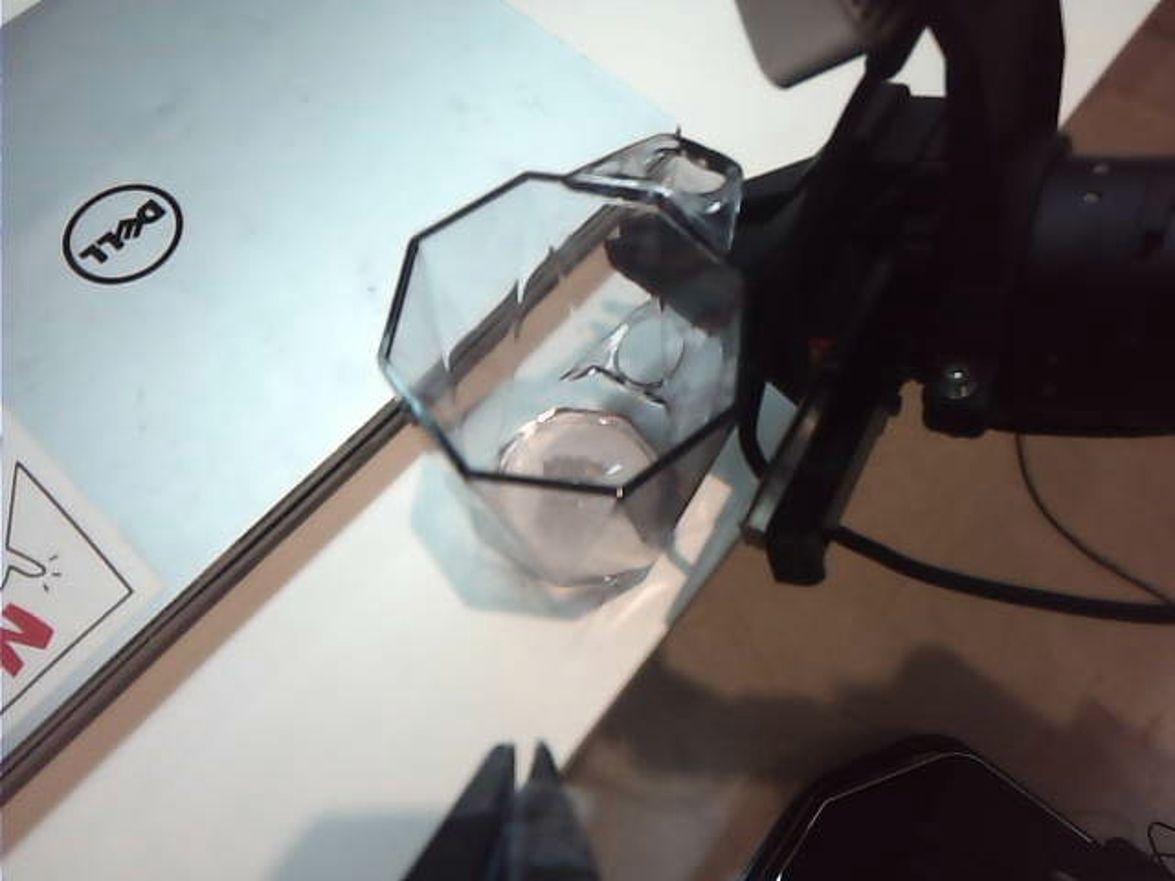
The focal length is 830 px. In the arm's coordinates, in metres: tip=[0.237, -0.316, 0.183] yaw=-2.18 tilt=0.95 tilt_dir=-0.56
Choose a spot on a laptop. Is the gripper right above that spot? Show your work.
Laptop: at (241, 276)
Where the gripper would land: (637, 832)
Gap right in the picture ≈ -0.121 m
Gap up in the picture ≈ 0.159 m
Picture right, in the arm's axes = (cos(yaw), sin(yaw)) = (cos(-2.18), sin(-2.18)) = (-0.572, -0.820)
Picture up, in the arm's axes = (-sin(yaw), cos(yaw)) = (0.820, -0.572)
Move = gap right × picture right + gap up × picture up = -0.121 × (-0.572, -0.820) + 0.159 × (0.820, -0.572) = (0.200, 0.008) m
Goal = tip + move = (0.237, -0.316) + (0.200, 0.008) = (0.437, -0.308) m
Distance to move = √(0.200² + 0.008²) = 0.200 m
Lined up (within 0.02 m)? 0.200 ≥ 0.02, so no
